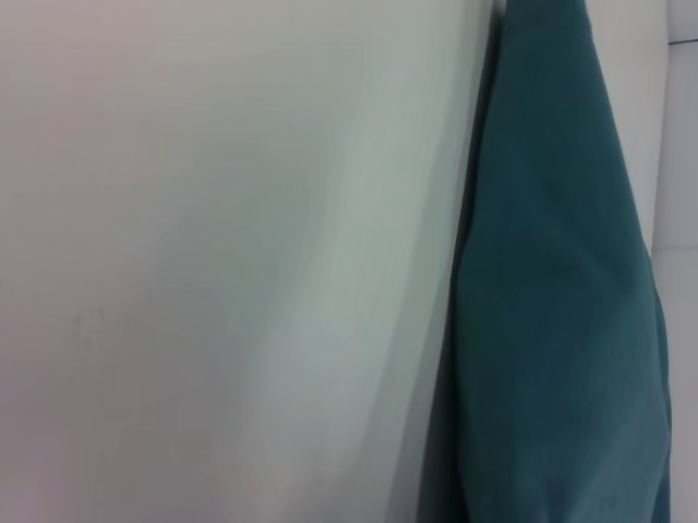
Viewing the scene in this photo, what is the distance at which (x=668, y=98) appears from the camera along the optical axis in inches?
40.49

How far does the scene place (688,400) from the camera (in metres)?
0.817

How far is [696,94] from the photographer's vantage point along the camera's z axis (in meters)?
1.009

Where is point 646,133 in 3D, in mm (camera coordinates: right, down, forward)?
(357, -156, 787)

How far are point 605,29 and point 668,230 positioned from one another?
0.523 m

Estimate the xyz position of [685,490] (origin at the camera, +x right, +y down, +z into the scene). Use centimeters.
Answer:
(39.7, 26.0, 77.3)

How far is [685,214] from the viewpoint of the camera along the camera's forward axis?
3.060ft

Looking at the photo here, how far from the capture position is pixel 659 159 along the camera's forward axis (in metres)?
0.989

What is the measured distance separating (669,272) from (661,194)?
0.127 metres

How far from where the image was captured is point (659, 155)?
3.244 feet

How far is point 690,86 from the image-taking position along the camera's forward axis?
40.06 inches

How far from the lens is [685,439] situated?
0.799m

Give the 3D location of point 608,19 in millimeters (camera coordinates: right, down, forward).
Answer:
(199, -185, 501)

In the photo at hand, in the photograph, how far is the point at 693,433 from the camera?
0.798 meters
